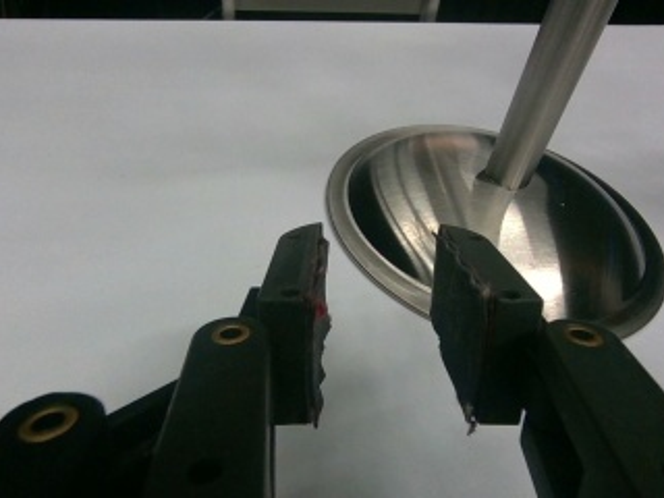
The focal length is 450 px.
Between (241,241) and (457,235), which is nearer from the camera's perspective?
(457,235)

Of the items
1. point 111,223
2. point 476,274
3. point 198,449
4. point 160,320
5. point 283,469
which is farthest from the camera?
point 111,223

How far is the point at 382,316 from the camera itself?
0.156 m

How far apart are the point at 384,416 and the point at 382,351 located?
0.072ft

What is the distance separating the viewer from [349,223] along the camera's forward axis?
18.3 cm

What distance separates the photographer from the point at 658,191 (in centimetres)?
23.3

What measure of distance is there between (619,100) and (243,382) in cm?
35.9

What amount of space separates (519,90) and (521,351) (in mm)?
122

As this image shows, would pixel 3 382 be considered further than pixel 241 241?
No

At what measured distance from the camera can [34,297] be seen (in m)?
0.148

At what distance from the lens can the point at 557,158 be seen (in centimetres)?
23.0

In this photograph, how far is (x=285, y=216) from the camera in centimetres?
18.9

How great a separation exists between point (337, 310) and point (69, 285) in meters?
0.091

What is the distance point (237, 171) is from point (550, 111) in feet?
0.435

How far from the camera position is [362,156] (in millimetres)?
220

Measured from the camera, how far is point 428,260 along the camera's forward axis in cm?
17.2

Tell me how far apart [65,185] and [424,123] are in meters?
0.187

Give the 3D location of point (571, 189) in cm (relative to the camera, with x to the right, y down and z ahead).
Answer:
(11.0, -2.7, 20.4)

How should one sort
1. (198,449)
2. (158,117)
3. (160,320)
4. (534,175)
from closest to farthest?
(198,449) → (160,320) → (534,175) → (158,117)

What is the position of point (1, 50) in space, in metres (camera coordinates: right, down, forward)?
(-0.200, -0.120, 0.274)

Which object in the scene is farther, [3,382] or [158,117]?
[158,117]

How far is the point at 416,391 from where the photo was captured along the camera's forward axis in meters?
0.136

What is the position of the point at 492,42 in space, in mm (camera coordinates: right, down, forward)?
(136, -174, 376)
